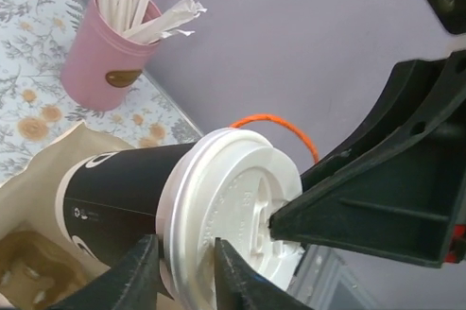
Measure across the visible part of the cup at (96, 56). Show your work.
True size: about 9.7 cm
Opposite edges: (74, 41), (134, 81)
Apparent size = sqrt((134 - 74)^2 + (81 - 41)^2) = 72 px
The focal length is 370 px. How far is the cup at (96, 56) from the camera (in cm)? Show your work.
Depth = focal length * true size / apparent size = 370 * 9.7 / 72 = 49.8 cm
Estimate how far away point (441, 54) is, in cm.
46.4
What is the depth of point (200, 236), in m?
0.141
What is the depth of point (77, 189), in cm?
20.4
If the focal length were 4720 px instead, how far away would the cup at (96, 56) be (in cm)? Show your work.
Depth = focal length * true size / apparent size = 4720 * 9.7 / 72 = 635.9 cm
